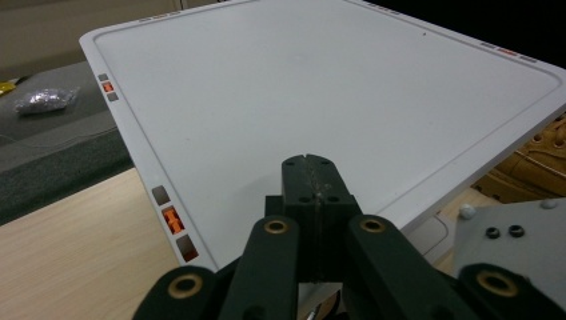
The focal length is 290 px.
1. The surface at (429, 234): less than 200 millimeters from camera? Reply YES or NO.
NO
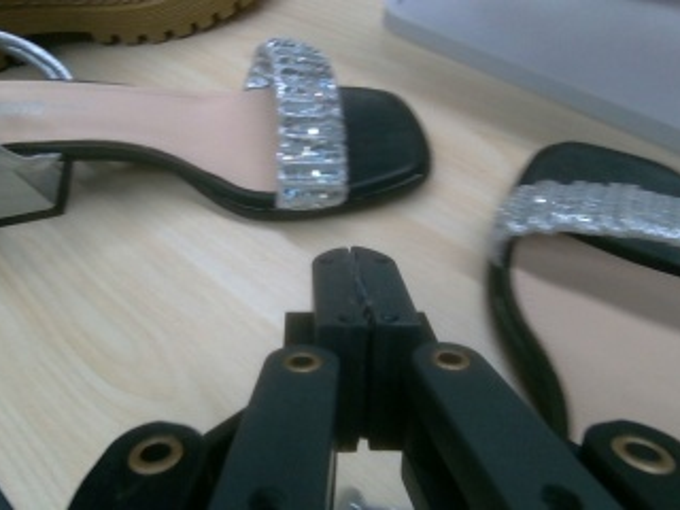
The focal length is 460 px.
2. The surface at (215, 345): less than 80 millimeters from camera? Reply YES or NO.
NO
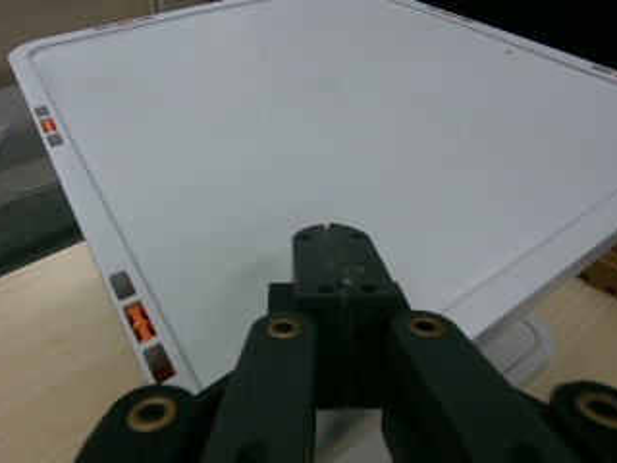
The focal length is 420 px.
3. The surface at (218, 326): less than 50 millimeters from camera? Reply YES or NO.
NO
